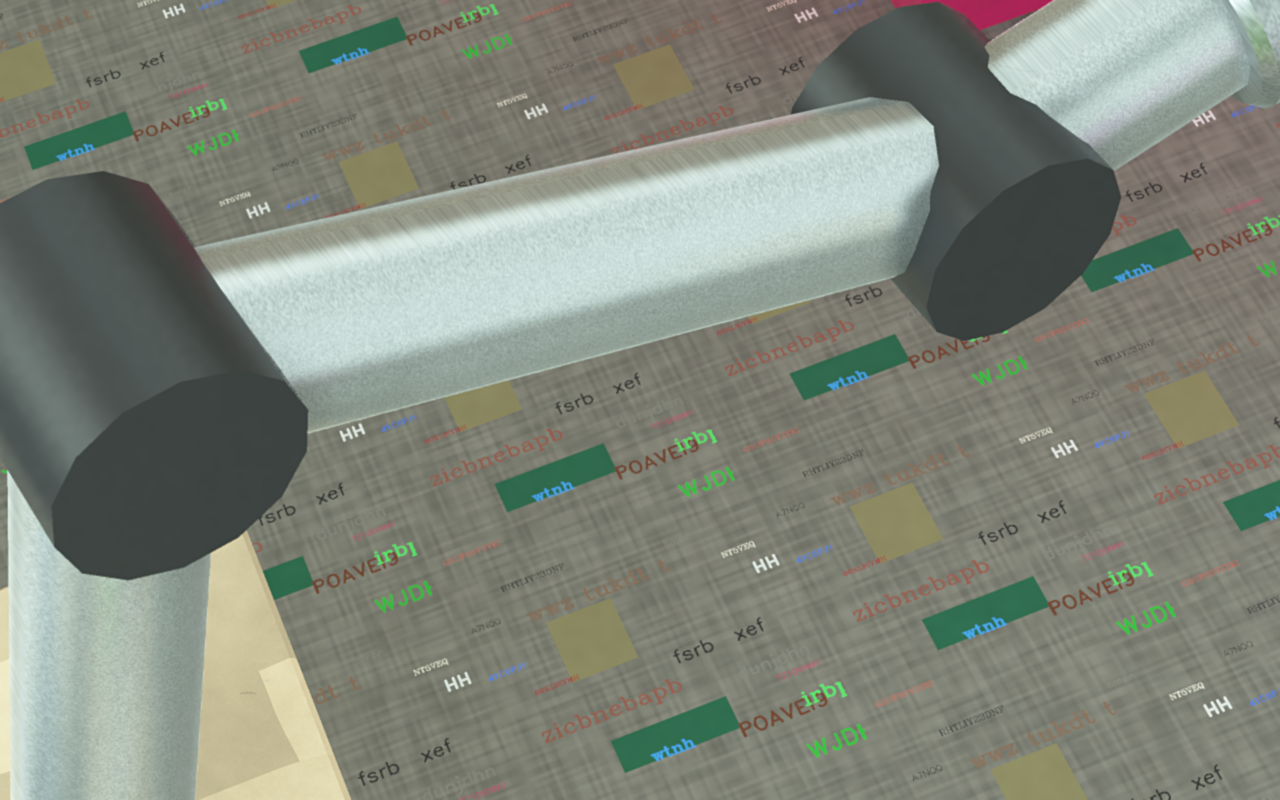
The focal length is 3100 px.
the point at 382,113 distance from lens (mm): 2140
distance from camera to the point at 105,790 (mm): 667
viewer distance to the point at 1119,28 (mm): 709
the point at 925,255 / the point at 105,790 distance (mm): 216
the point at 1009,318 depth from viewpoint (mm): 726
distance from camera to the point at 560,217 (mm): 641
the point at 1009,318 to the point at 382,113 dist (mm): 1449
